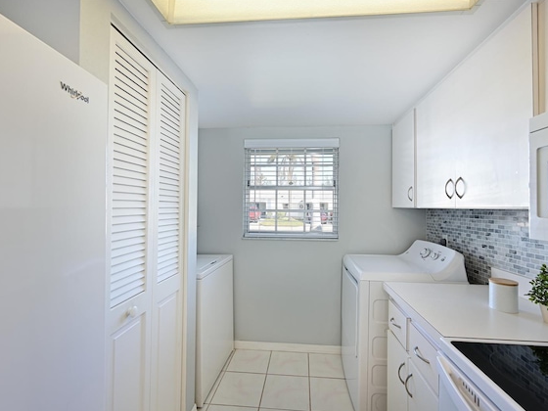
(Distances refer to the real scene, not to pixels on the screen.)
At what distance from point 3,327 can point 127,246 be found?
0.66m

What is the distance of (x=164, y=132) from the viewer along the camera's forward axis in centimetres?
152

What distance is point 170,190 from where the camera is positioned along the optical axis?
1.60m

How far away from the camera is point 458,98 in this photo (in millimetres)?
1411

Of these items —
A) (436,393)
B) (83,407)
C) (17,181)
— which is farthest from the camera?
(436,393)

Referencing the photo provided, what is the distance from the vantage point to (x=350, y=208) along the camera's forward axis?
2601 millimetres

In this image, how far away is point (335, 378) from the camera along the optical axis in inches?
88.0

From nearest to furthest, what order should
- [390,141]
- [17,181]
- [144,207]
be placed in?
1. [17,181]
2. [144,207]
3. [390,141]

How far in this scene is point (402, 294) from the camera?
1414mm

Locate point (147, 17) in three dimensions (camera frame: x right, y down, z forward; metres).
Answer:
(-0.55, -0.82, 1.19)

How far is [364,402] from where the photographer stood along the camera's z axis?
1.76 m

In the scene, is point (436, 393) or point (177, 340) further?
point (177, 340)

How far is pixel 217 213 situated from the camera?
2771 millimetres

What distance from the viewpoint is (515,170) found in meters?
1.03

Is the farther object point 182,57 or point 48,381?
point 182,57

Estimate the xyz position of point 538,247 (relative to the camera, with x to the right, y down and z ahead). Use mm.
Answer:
(1339, 210, 1289)

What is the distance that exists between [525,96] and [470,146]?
37cm

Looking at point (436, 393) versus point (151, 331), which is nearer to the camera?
point (436, 393)

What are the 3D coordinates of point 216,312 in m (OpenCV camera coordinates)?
(-0.47, 0.89, 2.24)

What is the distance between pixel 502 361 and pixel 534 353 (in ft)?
0.48

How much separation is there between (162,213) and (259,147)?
1.44m

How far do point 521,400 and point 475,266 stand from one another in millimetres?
1404

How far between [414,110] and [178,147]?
173 cm
